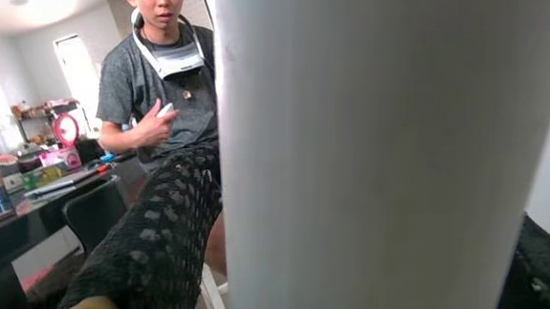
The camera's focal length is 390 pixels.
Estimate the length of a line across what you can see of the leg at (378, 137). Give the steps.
Physical span ~ 4.5 cm
Endpoints: (221, 137), (546, 137)
Apparent span = 546 - 221 = 325 px
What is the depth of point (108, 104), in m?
1.153
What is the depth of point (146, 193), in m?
0.071
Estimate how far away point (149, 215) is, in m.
0.064
